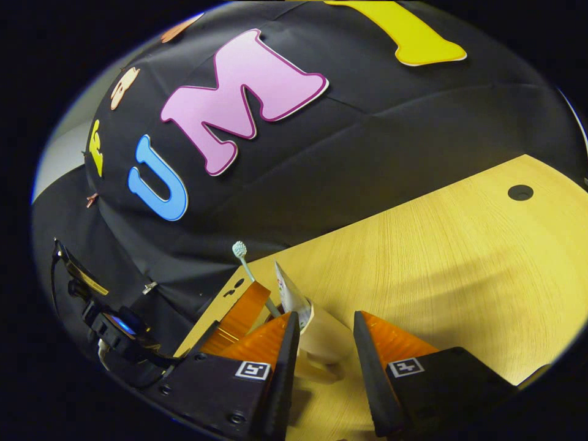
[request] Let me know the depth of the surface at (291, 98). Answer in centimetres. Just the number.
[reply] 29.2
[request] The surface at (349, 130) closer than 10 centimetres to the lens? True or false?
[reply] False
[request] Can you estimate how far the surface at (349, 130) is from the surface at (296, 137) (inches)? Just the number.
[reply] 4.0
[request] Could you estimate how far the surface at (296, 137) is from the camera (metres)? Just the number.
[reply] 0.347
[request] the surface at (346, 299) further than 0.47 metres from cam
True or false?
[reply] False
